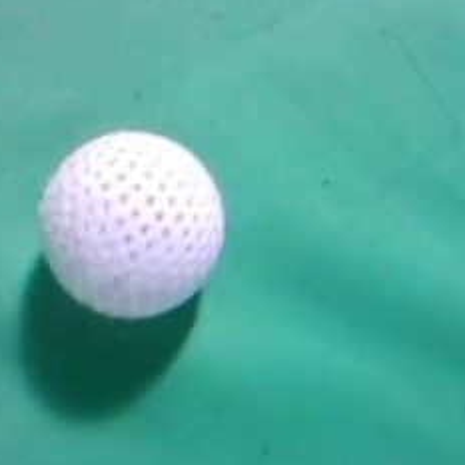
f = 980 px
From this photo, how wide is the ball in centimeters?

Roughly 3.8 cm.

Guess how far the ball is from the lens. In centimeters, please.

About 19.8 cm.

